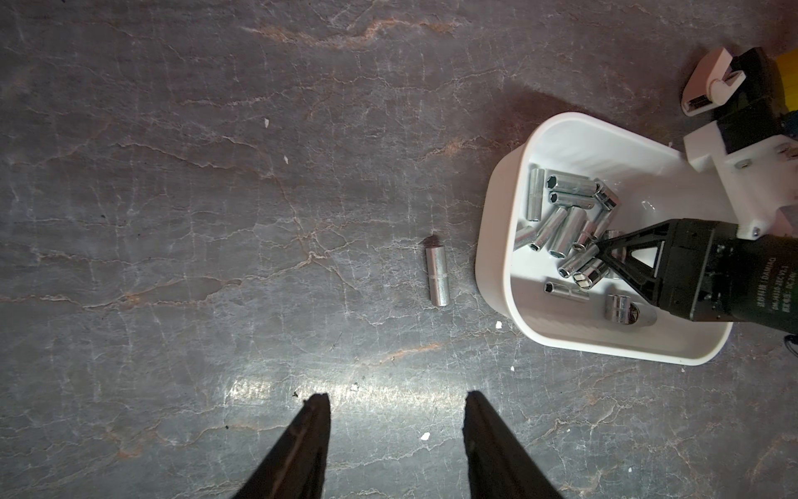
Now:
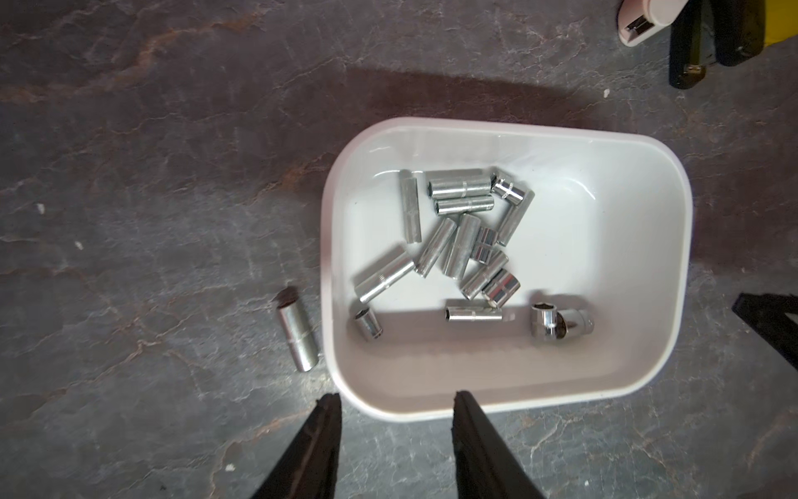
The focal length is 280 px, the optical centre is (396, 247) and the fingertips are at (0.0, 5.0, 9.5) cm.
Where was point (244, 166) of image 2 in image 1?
[421, 131]
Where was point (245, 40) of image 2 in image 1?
[440, 40]
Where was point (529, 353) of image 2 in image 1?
[604, 331]
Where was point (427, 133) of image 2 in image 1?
[585, 129]
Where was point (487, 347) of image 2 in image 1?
[572, 321]
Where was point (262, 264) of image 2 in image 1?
[418, 211]
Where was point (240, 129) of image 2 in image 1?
[424, 102]
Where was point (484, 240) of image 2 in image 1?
[587, 231]
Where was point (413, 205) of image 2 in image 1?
[539, 190]
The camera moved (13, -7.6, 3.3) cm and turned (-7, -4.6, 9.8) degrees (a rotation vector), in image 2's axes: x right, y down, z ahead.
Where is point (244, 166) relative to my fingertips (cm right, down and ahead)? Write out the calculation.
In image 1: (421, 131)
Lens distortion: small
Corrected for the turn = (421, 131) rotated by (7, 4.6, -9.8) degrees = (421, 83)
Disparity in x = 421 - 244 = 177 px
Pixels from centre = 421 - 396 = 25 px
Depth = (focal length * move right - pixels from centre * move ahead) / disparity = (280 * 13 - 25 * 3.3) / 177 = (3640 - 82.5) / 177 = 3557.5 / 177 = 20.1 cm
Right of the camera: about -10.9 cm
Down from the camera: about -5.4 cm
From the fingertips = (right, down, depth) - fingertips = (-10.9, -5.4, 20.1) - (0.0, 5.0, 9.5) = (-10.9, -10.4, 10.6) cm
Is that point where the fingertips would close? no
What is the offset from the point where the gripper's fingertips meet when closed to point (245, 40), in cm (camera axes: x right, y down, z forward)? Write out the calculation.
In image 1: (440, 40)
Lens distortion: small
Corrected for the turn = (440, 40) rotated by (7, 4.6, -9.8) degrees = (426, -29)
Disparity in x = 426 - 245 = 181 px
Pixels from centre = 426 - 396 = 30 px
Depth = (focal length * move right - pixels from centre * move ahead) / disparity = (280 * 13 - 30 * 3.3) / 181 = (3640 - 99) / 181 = 3541 / 181 = 19.6 cm
Right of the camera: about -10.6 cm
Down from the camera: about -13.6 cm
From the fingertips = (right, down, depth) - fingertips = (-10.6, -13.6, 19.6) - (0.0, 5.0, 9.5) = (-10.6, -18.6, 10.1) cm
Is that point where the fingertips would close? no
